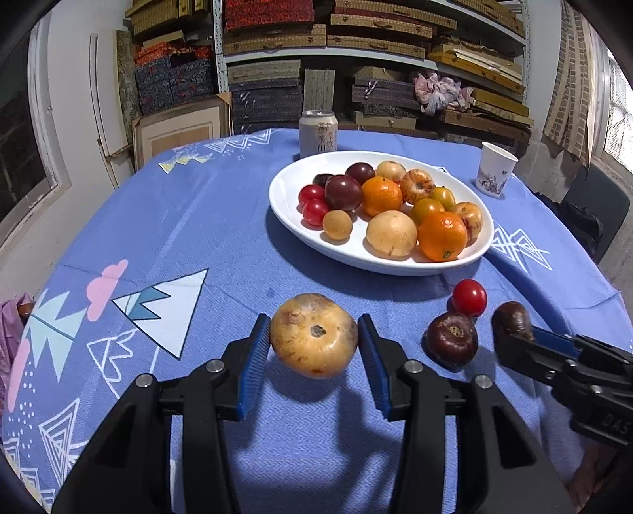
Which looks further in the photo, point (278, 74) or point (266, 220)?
point (278, 74)

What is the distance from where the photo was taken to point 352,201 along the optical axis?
22.8 cm

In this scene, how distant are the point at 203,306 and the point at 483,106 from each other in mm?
1563

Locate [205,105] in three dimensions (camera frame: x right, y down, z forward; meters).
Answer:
(-0.563, -0.817, 1.002)

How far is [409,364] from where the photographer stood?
75 mm

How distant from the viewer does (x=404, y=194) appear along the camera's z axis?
0.794 ft

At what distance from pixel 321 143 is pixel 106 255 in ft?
1.166

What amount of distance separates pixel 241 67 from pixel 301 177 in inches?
46.68

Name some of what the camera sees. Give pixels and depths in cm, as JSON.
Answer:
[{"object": "drink can", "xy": [319, 132], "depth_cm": 34.4}, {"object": "red cherry tomato", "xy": [469, 297], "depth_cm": 15.6}, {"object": "blue patterned cloth", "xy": [178, 221], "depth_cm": 27.2}, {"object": "paper cup", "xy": [497, 168], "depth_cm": 29.3}, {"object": "white oval plate", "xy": [285, 197], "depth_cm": 25.6}, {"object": "tan round fruit", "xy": [315, 334], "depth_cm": 10.5}]

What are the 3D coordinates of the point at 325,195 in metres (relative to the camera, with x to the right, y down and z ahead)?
(0.012, -0.063, 0.231)

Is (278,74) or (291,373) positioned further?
(278,74)

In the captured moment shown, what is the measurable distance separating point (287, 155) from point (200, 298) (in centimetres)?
32.6

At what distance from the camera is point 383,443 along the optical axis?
0.108m

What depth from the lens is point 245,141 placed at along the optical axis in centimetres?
48.3

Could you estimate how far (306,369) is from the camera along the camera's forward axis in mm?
103

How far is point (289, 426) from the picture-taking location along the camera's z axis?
11.9 centimetres

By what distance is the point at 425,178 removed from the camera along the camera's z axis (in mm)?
229

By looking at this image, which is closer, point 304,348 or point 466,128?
point 304,348
